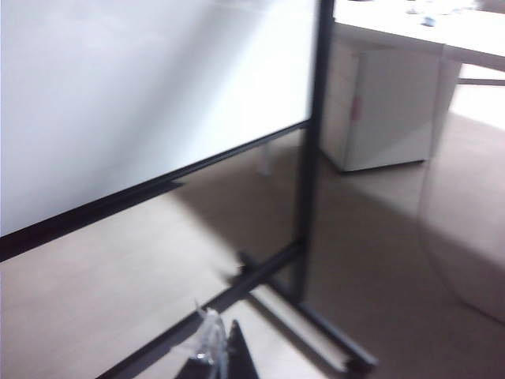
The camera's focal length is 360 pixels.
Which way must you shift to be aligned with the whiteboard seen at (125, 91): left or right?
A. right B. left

B.

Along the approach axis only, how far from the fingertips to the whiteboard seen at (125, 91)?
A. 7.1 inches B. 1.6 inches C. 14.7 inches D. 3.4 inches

C.

